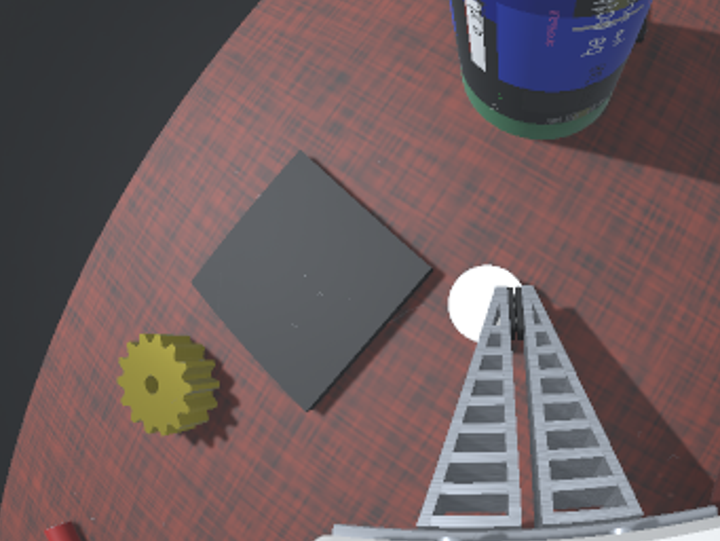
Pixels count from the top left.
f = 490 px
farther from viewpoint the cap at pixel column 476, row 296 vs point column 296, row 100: point column 296, row 100
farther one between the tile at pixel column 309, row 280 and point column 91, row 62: point column 91, row 62
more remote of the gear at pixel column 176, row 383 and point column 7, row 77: point column 7, row 77
